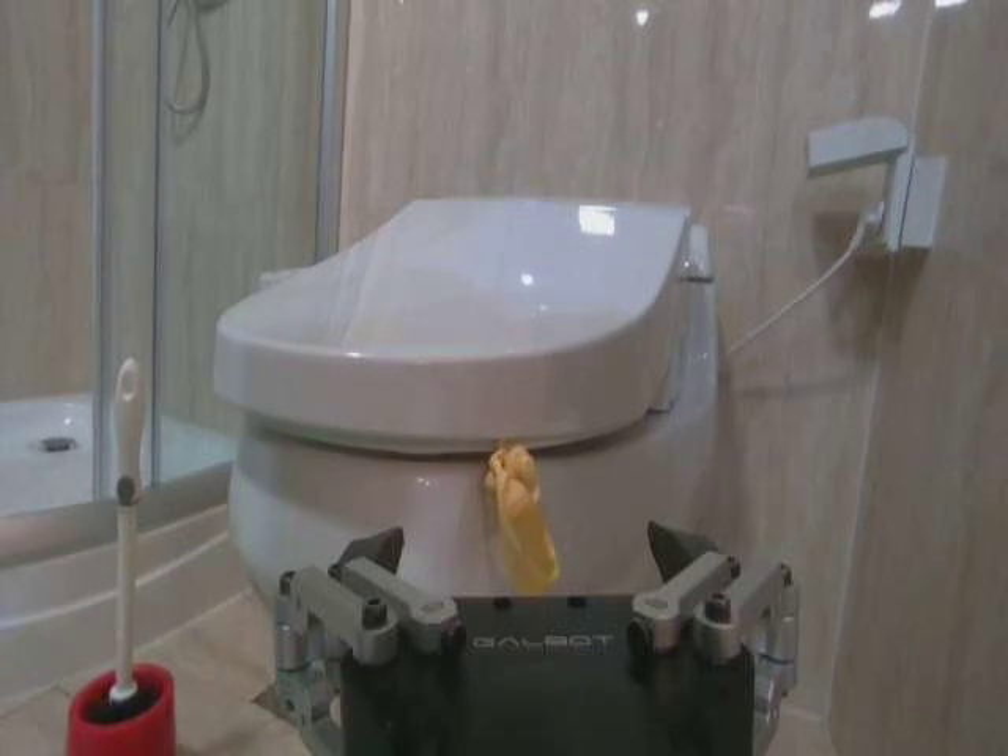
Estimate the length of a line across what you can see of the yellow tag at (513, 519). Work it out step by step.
Physical size ≈ 2.9 cm
Edge pixels: (495, 524), (541, 514)
Apparent size = √((541 − 495)² + (524 − 514)²) = 47 px
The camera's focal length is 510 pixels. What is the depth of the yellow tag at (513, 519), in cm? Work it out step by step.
Depth = focal length × physical size / apparent size = 510 × 2.9 / 47 = 31.5 cm
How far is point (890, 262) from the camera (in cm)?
77.1
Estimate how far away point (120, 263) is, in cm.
78.0
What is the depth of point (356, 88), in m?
1.115
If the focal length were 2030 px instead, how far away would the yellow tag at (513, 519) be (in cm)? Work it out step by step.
Depth = focal length × physical size / apparent size = 2030 × 2.9 / 47 = 125.3 cm
